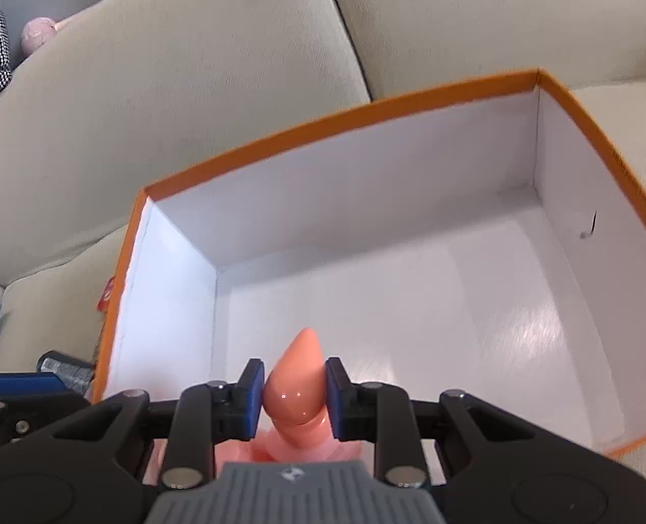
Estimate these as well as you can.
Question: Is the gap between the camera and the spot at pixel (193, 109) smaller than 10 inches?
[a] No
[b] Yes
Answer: a

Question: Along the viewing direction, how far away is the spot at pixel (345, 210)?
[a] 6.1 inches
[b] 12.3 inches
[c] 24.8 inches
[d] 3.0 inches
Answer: b

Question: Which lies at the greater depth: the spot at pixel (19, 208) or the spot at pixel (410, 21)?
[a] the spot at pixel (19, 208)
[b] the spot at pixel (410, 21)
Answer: a

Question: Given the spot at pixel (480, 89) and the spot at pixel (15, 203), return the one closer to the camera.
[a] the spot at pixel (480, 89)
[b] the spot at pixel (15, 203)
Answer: a

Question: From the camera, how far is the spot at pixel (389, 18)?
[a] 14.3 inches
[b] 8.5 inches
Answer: a

